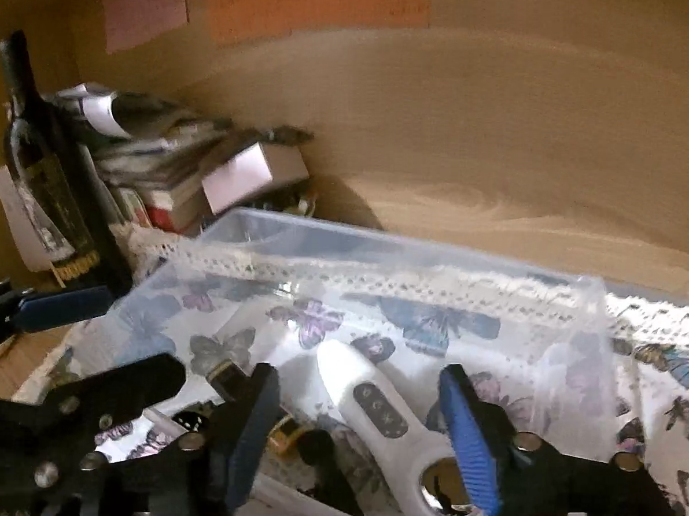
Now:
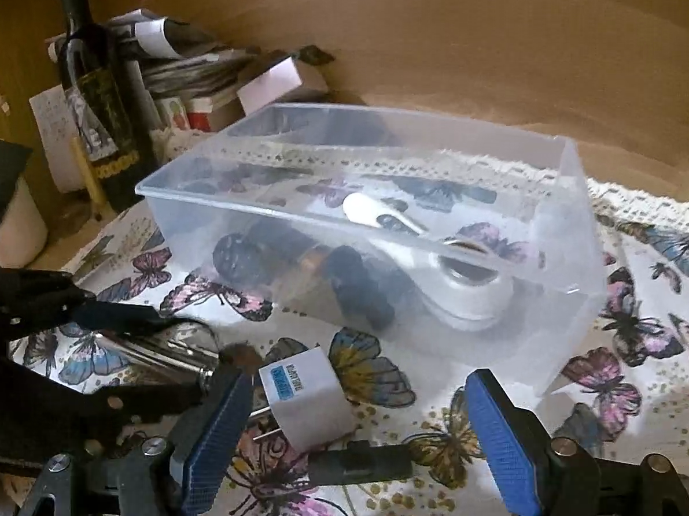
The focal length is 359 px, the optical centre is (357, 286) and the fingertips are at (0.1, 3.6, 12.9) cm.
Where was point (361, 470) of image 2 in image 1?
out of view
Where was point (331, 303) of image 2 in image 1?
[300, 491]
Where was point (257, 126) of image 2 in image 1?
[223, 235]
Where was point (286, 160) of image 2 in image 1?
[257, 271]
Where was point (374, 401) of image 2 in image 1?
out of view
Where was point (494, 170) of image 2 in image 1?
[500, 289]
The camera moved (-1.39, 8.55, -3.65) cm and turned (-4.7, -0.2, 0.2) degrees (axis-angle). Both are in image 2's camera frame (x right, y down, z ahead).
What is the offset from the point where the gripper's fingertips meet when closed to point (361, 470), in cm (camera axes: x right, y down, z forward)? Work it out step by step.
In image 1: out of view, so can't triangulate
Depth ≈ 13.7 cm
Right of the camera ≈ 0.2 cm
Down from the camera ≈ 7.8 cm
Offset = (right, down, depth) − fingertips = (0.2, 7.8, 13.7) − (0.1, 3.6, 12.9) = (0.1, 4.2, 0.8) cm
Between the fingers? no
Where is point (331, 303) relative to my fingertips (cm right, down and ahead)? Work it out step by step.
In image 1: (300, 491)
Lens distortion: too large to triangulate
Depth ≈ 18.4 cm
Right of the camera = (x − centre x) × depth / focal length = (331 − 357) × 18.4 / 359 = -1.3 cm
Down from the camera = (y − centre y) × depth / focal length = (303 − 286) × 18.4 / 359 = 0.9 cm
Offset = (right, down, depth) − fingertips = (-1.3, 0.9, 18.4) − (0.1, 3.6, 12.9) = (-1.4, -2.7, 5.5) cm
Between the fingers? no
